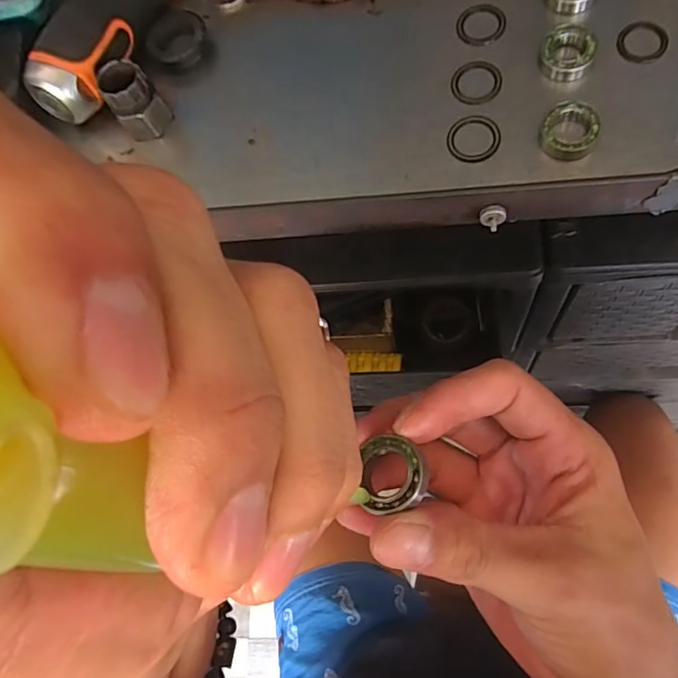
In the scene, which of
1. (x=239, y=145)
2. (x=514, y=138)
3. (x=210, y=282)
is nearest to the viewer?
(x=210, y=282)

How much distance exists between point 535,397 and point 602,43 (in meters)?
0.199

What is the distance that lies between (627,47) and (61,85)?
0.924ft

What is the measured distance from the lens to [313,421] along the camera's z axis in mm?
85

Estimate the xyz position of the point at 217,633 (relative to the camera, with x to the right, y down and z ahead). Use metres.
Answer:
(-0.050, 0.122, 0.205)

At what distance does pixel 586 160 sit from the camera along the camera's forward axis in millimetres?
244

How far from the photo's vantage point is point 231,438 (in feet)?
0.220

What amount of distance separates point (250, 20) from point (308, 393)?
0.988 feet

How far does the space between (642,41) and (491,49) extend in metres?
0.072

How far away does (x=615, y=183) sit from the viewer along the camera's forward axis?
0.219 metres

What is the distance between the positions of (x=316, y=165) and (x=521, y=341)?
0.945 ft

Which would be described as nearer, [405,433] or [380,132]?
[405,433]

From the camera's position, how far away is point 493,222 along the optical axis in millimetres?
238

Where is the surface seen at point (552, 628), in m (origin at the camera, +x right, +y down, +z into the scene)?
(0.068, 0.093, 0.149)

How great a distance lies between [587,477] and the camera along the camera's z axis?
0.563 ft

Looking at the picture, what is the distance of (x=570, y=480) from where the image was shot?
17.3cm

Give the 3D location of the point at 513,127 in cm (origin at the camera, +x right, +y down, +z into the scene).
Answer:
(8.7, -10.2, 25.8)

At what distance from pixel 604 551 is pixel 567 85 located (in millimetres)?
225

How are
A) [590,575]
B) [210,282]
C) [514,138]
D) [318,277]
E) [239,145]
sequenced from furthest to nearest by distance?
[318,277]
[239,145]
[514,138]
[590,575]
[210,282]

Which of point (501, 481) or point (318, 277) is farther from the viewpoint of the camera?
point (318, 277)

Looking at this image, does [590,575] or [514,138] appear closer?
[590,575]

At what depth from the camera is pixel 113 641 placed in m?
0.086

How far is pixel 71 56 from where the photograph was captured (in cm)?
28.8
